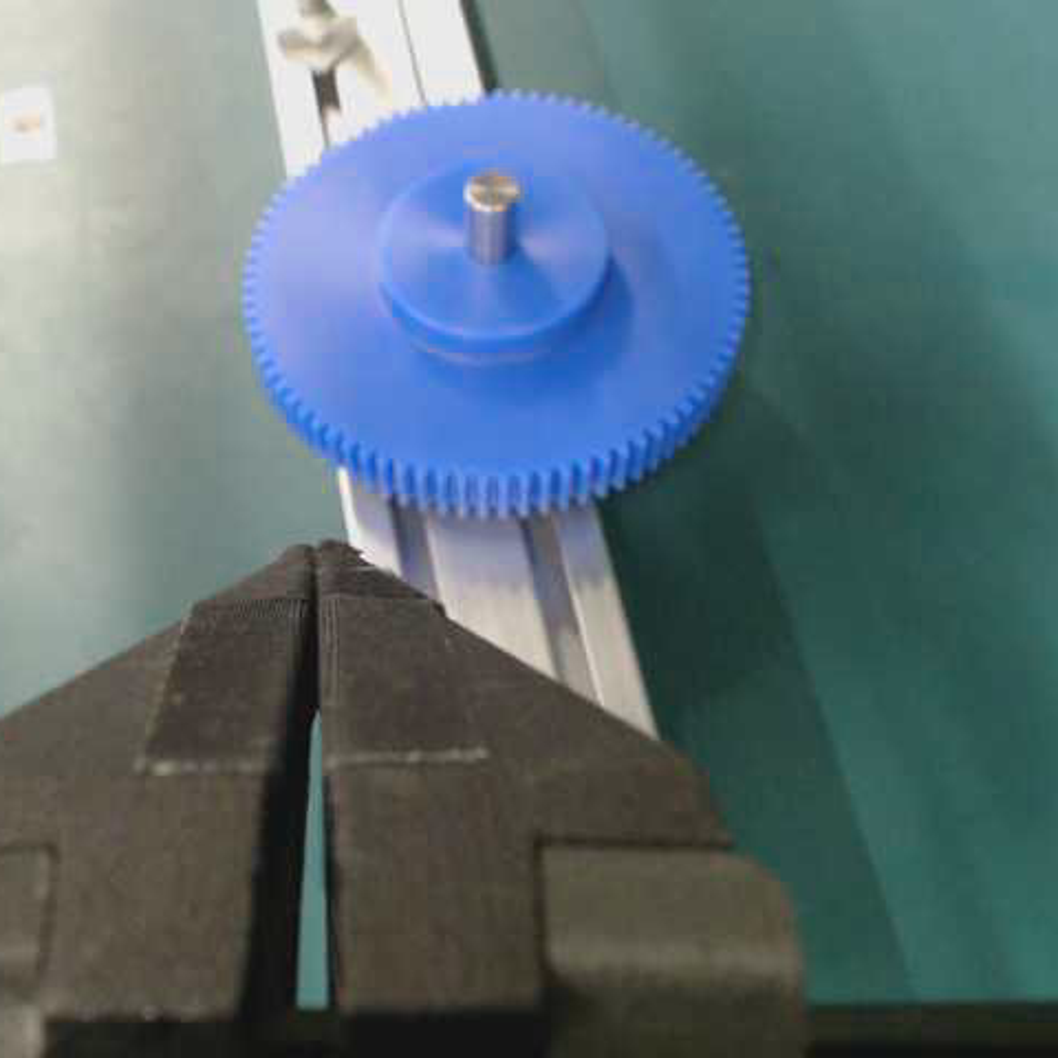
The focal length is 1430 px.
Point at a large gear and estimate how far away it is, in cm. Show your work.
Position in the image: (525, 384)
Edge pixels: (255, 356), (746, 258)
Span in pixels = sqrt((746 - 255)^2 + (356 - 258)^2) = 501 px
Physical span ≈ 11.4 cm
Depth = focal length * physical span / span in pixels = 1430 * 11.4 / 501 = 32.5 cm
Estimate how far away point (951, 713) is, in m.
0.332
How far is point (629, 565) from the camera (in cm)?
35.7
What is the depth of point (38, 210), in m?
0.434
